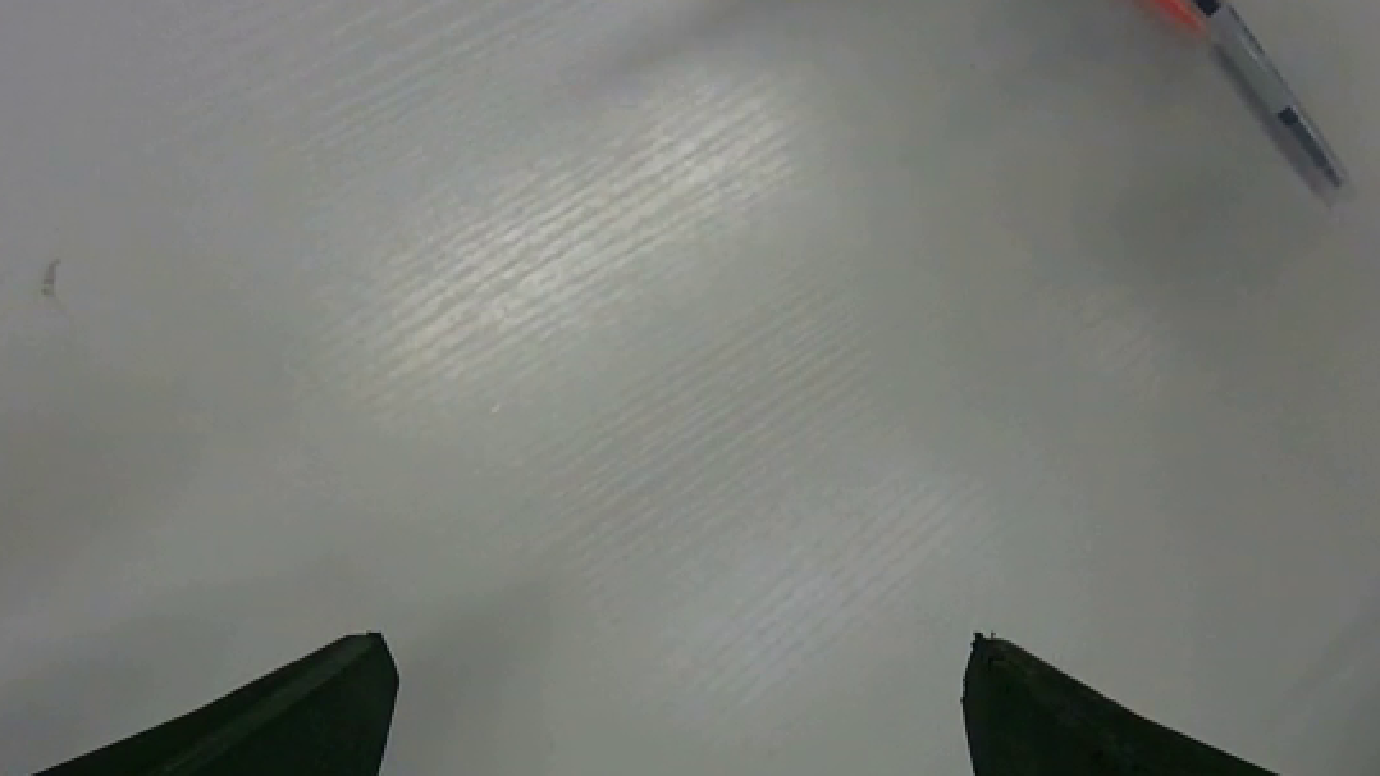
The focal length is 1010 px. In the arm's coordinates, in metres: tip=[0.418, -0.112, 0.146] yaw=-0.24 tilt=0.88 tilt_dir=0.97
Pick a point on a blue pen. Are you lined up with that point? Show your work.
Blue pen: at (1248, 62)
Where the gripper would land if lowered vertically: (497, 576)
Gap right in the picture ≈ 0.275 m
Gap up in the picture ≈ 0.173 m
Picture right, in the arm's axes = (cos(yaw), sin(yaw)) = (cos(-0.24), sin(-0.24)) = (0.971, -0.238)
Picture up, in the arm's axes = (-sin(yaw), cos(yaw)) = (0.238, 0.971)
Move = gap right × picture right + gap up × picture up = 0.275 × (0.971, -0.238) + 0.173 × (0.238, 0.971) = (0.308, 0.103) m
Goal = tip + move = (0.418, -0.112) + (0.308, 0.103) = (0.726, -0.009) m
Distance to move = √(0.308² + 0.103²) = 0.325 m
Lined up (within 0.02 m)? 0.325 ≥ 0.02, so no
